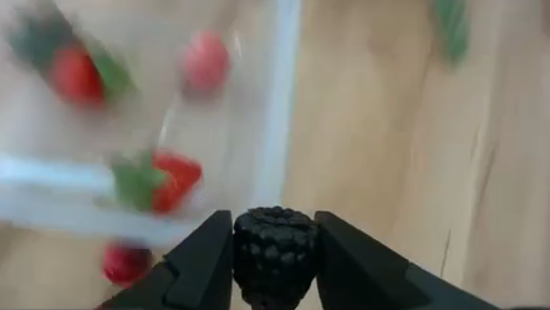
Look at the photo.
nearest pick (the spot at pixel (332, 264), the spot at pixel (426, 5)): the spot at pixel (332, 264)
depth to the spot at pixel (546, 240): 275 mm
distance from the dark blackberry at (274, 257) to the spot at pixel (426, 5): 307 mm
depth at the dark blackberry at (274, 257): 98 mm
